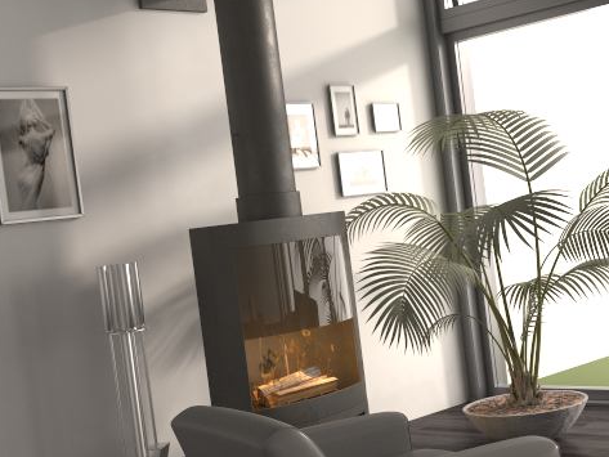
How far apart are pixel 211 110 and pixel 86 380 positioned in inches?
57.9

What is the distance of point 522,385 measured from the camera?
5494 millimetres

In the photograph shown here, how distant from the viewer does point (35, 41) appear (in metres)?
5.12

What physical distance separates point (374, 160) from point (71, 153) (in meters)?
1.90

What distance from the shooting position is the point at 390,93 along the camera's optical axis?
21.7 ft

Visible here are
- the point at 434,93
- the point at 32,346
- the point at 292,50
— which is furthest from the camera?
the point at 434,93

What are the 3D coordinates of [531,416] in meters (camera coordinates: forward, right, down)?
(5.26, 1.06, 0.88)

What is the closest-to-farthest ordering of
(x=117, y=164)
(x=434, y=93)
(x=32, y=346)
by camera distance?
(x=32, y=346), (x=117, y=164), (x=434, y=93)

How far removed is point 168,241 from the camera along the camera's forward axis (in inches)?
216

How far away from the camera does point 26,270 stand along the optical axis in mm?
5006

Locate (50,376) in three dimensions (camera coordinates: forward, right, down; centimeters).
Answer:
(504, -108, 64)

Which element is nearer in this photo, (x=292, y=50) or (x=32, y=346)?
(x=32, y=346)

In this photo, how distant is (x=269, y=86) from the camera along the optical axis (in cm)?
512

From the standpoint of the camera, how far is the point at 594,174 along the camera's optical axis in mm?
7941

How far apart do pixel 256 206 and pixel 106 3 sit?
120 centimetres

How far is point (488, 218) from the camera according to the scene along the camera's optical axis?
4.94m

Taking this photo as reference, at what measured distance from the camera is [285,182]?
5140mm

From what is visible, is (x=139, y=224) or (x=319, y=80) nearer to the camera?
(x=139, y=224)

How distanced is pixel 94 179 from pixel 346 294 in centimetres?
125

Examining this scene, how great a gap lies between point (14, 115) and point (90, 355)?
3.60 ft

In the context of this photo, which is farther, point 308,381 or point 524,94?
point 524,94

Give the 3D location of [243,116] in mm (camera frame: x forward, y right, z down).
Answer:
(5114, -263, -495)

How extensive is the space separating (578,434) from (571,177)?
8.74ft
